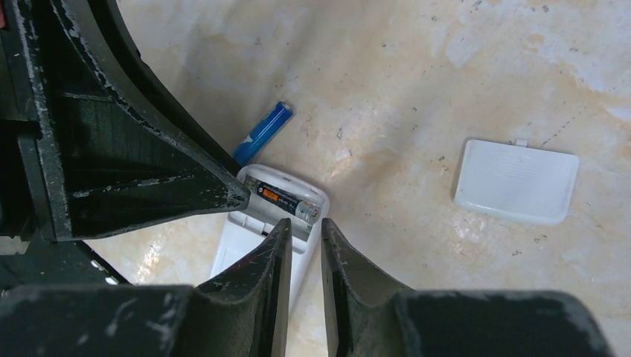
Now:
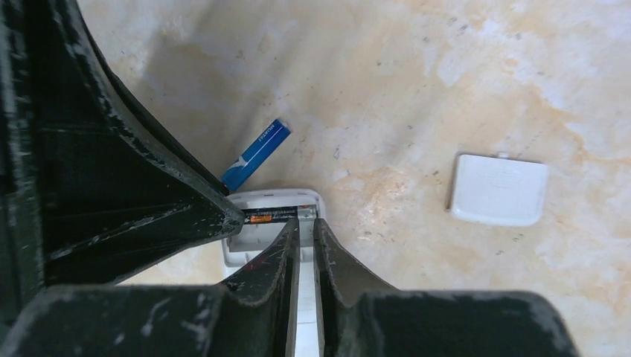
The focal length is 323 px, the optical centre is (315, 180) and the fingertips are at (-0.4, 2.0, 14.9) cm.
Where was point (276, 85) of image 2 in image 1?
[287, 68]
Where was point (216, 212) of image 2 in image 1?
[219, 185]
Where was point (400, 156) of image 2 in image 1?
[404, 139]
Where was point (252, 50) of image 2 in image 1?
[268, 36]
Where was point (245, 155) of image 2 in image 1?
[252, 133]
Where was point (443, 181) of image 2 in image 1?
[449, 168]
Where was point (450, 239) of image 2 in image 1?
[457, 230]
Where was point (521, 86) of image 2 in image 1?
[549, 65]
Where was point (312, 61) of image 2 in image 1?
[319, 45]
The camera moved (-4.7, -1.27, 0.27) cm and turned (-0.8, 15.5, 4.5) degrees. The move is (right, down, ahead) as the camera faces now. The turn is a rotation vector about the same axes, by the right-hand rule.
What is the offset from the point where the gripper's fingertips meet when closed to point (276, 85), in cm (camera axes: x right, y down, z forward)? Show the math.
In image 1: (287, 68)
Lens distortion: small
Corrected for the turn = (287, 68) rotated by (0.8, -15.5, -4.5) degrees = (184, 61)
Disparity in x = 184 - 276 = -92 px
Pixels from centre = 184 - 315 = -131 px
Depth = (focal length * move right - pixels from centre * move ahead) / disparity = (323 * (-4.7) - (-131) * 0.27) / (-92) = (-1518.1 - (-35.37)) / (-92) = -1482.73 / (-92) = 16.1 cm
Right of the camera = (x - centre x) * depth / focal length = (276 - 315) * 16.1 / 323 = -1.9 cm
Down from the camera = (y - centre y) * depth / focal length = (85 - 180) * 16.1 / 323 = -4.7 cm
Offset = (right, down, depth) - fingertips = (-1.9, -4.7, 16.1) - (-0.4, 2.0, 14.9) = (-1.5, -6.7, 1.2) cm
Would closing now pinch that exact spot? no
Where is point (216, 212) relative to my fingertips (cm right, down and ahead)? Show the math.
In image 1: (219, 185)
Lens distortion: small
Corrected for the turn = (219, 185) rotated by (0.8, -15.5, -4.5) degrees = (114, 193)
Disparity in x = 114 - 216 = -102 px
Pixels from centre = 114 - 315 = -201 px
Depth = (focal length * move right - pixels from centre * move ahead) / disparity = (323 * (-4.7) - (-201) * 0.27) / (-102) = (-1518.1 - (-54.27)) / (-102) = -1463.83 / (-102) = 14.4 cm
Right of the camera = (x - centre x) * depth / focal length = (216 - 315) * 14.4 / 323 = -4.4 cm
Down from the camera = (y - centre y) * depth / focal length = (212 - 180) * 14.4 / 323 = 1.4 cm
Offset = (right, down, depth) - fingertips = (-4.4, 1.4, 14.4) - (-0.4, 2.0, 14.9) = (-4.0, -0.6, -0.5) cm
Would closing now pinch that exact spot? maybe
